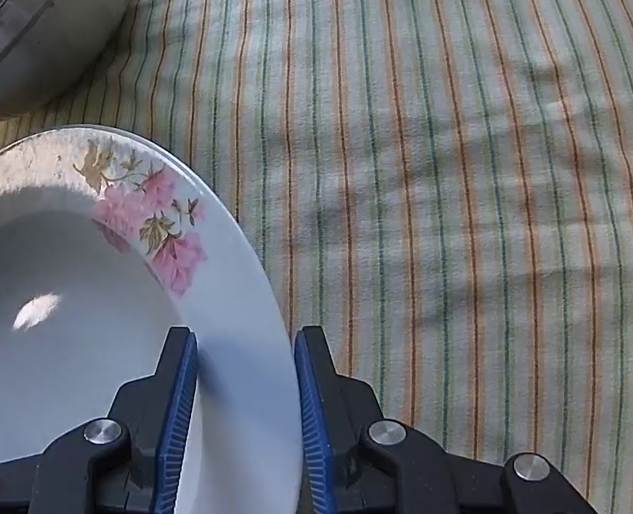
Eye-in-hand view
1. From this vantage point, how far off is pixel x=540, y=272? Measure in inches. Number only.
5.1
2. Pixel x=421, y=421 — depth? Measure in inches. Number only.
5.1
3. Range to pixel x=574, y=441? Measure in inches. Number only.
4.7
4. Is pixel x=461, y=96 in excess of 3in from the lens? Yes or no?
Yes.
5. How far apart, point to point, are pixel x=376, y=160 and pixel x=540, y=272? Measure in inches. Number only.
2.4
